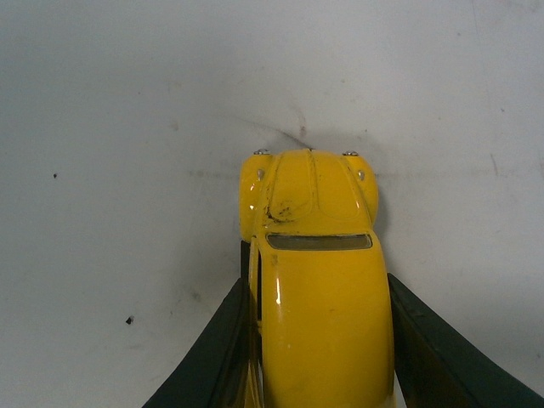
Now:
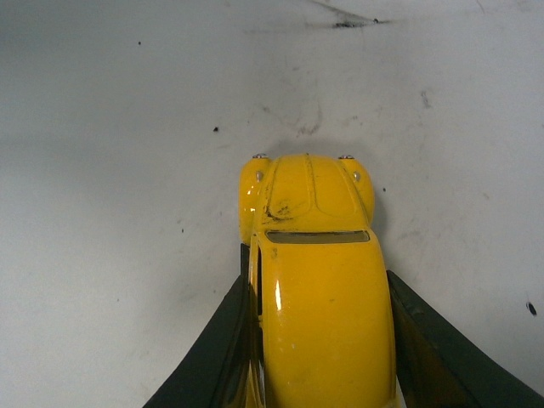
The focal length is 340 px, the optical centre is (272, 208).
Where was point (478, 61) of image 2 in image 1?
[476, 250]
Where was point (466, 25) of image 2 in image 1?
[469, 193]
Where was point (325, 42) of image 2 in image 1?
hidden
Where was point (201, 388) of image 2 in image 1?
on the gripper
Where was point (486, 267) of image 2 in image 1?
out of view
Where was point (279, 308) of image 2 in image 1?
moved
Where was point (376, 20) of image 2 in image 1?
hidden
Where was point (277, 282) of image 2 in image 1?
moved
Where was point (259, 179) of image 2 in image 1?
moved
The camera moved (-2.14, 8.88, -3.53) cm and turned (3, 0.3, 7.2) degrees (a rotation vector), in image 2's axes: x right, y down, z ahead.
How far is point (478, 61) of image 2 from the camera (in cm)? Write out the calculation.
Same point in image 1: (476, 250)
Lens distortion: small
With the camera's turn undone = (476, 250) rotated by (-3, -0.3, -7.2) degrees = (480, 242)
Shift in y = 242 − 61 = 181 px
Pixels from centre = 242 − 208 = 34 px
Depth = (focal length × move down − pixels from centre × move ahead) / shift = (340 × 8.88 − 34 × (-3.53)) / 181 = (3019.2 − (-120.02)) / 181 = 3139.22 / 181 = 17.3 cm
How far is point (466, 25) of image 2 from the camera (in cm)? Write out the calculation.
Same point in image 1: (469, 193)
Lens distortion: small
With the camera's turn undone = (469, 193) rotated by (-3, -0.3, -7.2) degrees = (464, 186)
Shift in y = 186 − 25 = 161 px
Pixels from centre = 186 − 208 = -22 px
Depth = (focal length × move down − pixels from centre × move ahead) / shift = (340 × 8.88 − (-22) × (-3.53)) / 161 = (3019.2 − 77.66) / 161 = 2941.54 / 161 = 18.3 cm
